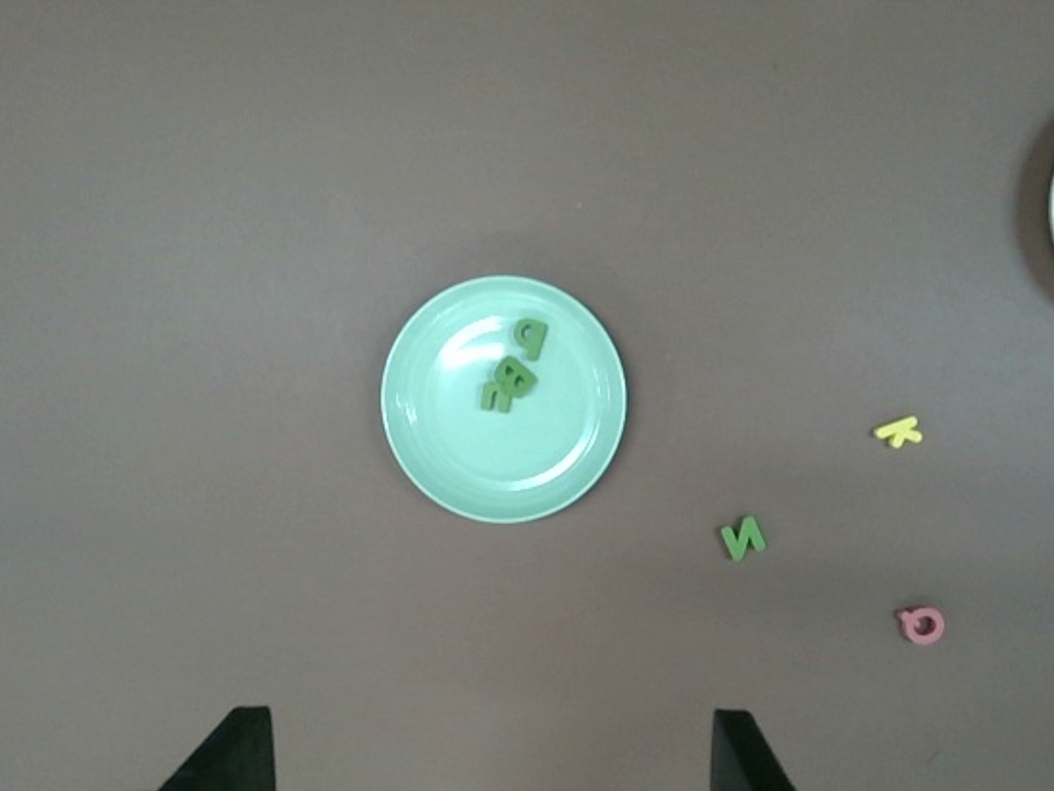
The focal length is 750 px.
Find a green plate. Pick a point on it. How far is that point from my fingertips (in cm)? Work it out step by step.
Where the fingertips would meet: pixel (492, 752), depth ≈ 16.4 cm
Green plate: pixel (518, 462), depth ≈ 63.4 cm
Ahead = object depth - fingertip depth = 63.4 - 16.4 = 47.0 cm
Right of the fingertips ≈ -0.7 cm
Down from the fingertips ≈ -6.8 cm
Straight-line distance = √(ahead² + right² + down²) = √(47.0² + (-0.7)² + (-6.8)²) = 47.5 cm
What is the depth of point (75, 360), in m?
0.642
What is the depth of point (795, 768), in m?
0.665
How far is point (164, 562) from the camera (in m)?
0.663
